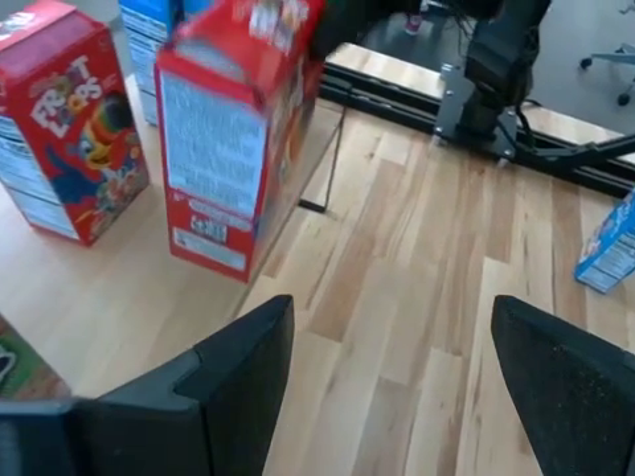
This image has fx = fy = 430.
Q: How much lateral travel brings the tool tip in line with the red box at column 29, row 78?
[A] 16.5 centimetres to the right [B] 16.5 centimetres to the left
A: B
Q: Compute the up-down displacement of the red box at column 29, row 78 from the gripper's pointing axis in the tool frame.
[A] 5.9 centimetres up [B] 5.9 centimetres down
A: A
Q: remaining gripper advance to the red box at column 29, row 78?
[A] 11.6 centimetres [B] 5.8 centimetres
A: A
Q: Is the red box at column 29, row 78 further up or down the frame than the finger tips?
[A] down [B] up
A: B
